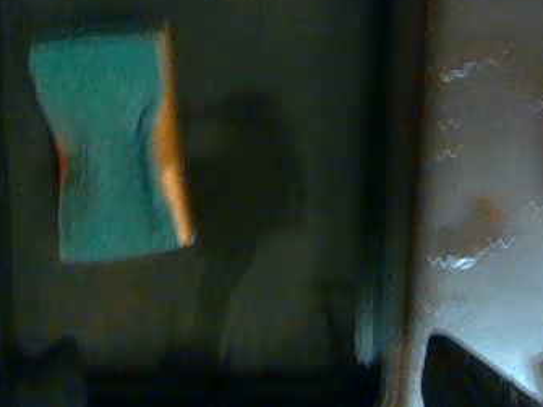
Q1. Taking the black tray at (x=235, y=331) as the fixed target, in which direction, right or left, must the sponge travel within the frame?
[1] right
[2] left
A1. [1]

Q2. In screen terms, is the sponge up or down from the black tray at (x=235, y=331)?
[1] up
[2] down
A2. [1]

